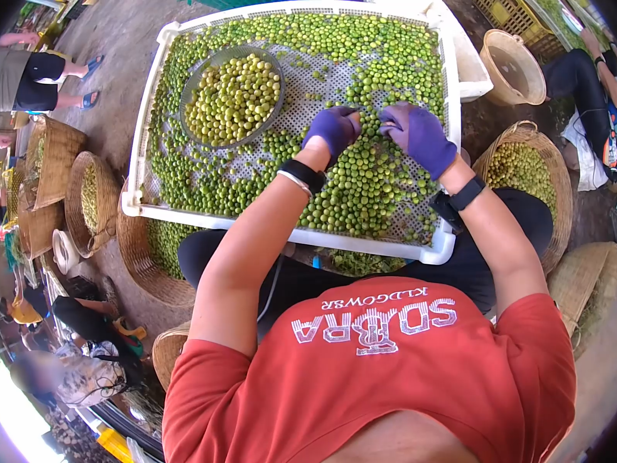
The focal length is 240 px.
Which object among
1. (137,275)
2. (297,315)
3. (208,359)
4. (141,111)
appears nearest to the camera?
(208,359)

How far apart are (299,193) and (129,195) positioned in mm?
510

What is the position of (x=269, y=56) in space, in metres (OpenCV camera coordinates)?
(-0.087, -0.387, 0.415)

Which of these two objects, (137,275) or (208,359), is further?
(137,275)

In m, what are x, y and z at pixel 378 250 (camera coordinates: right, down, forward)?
(0.129, 0.035, 0.426)

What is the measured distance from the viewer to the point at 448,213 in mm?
335

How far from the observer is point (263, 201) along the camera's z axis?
0.999 feet

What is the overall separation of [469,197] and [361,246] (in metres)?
0.22

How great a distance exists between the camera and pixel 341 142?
34.2cm

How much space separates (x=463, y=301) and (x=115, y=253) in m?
1.50

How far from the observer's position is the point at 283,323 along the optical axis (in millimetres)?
252

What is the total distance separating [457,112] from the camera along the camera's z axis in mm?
370

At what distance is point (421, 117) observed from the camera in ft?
0.93

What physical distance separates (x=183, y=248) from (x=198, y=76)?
41.3cm

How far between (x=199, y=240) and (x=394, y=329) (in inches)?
14.02

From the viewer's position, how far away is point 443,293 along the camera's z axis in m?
0.23

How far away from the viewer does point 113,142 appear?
0.91 meters

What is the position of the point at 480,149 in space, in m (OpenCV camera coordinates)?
(0.645, -0.301, 0.673)

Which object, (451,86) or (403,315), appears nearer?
(403,315)

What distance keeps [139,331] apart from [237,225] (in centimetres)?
127.0

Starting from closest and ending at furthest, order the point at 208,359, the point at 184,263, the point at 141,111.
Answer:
the point at 208,359 < the point at 184,263 < the point at 141,111

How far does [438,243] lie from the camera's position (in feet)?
1.40
